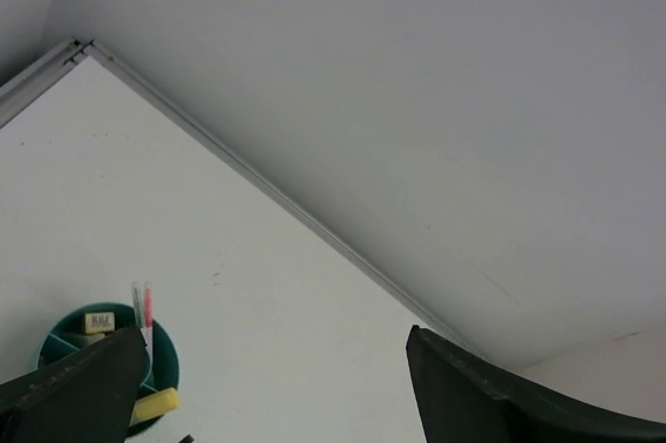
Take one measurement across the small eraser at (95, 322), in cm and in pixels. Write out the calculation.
True size ≈ 3.0 cm
Opposite edges: (85, 322), (114, 322)
Size in pixels = 114 - 85 = 29 px
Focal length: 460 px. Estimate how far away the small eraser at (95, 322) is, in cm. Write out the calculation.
Distance from the camera = focal length × true size / size in pixels = 460 × 3.0 / 29 = 47.6 cm
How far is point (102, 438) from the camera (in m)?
0.118
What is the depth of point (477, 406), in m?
0.094
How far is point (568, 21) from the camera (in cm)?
60.6
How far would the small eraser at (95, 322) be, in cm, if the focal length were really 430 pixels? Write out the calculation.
Distance from the camera = focal length × true size / size in pixels = 430 × 3.0 / 29 = 44.5 cm
